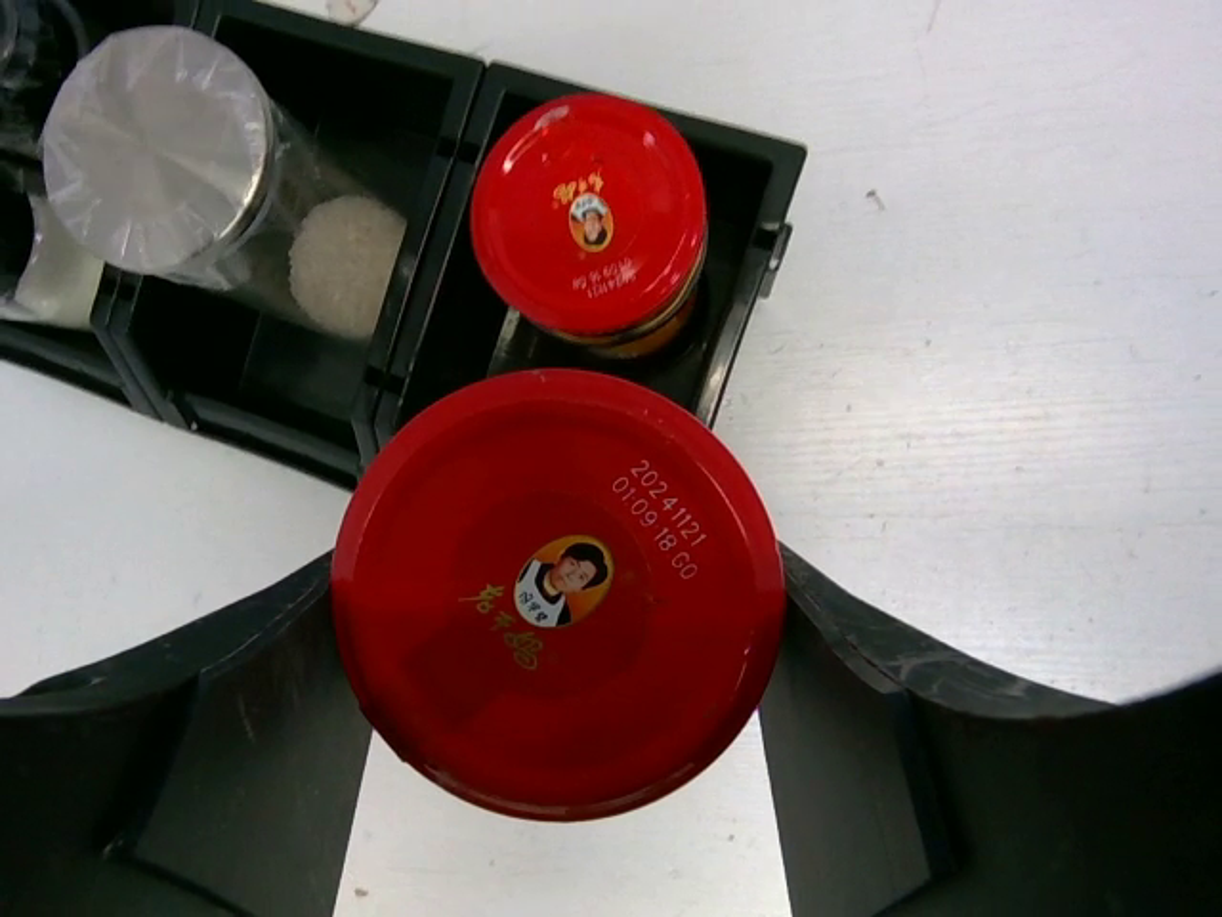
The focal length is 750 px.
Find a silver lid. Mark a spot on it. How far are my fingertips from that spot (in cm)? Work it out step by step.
Where the fingertips would meet: at (569, 550), depth ≈ 14.9 cm
Silver lid: at (159, 138), depth ≈ 20.1 cm
Ahead = object depth − fingertip depth = 20.1 − 14.9 = 5.2 cm
Right of the fingertips ≈ -11.3 cm
Down from the fingertips ≈ -10.5 cm
Distance = √(ahead² + right² + down²) = √(5.2² + (-11.3)² + (-10.5)²) = 16.3 cm
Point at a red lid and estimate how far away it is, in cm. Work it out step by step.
Position in the image: (558, 581)
Edges: (333, 595), (783, 595)
Size in the image = 783 − 333 = 450 px
Physical size ≈ 6.8 cm
Distance = focal length × physical size / size in the image = 750 × 6.8 / 450 = 11.3 cm
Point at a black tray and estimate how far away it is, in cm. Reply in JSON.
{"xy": [461, 335], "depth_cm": 30.1}
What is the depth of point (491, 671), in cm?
11.2
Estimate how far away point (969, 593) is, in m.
0.321
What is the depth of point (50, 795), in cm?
5.7
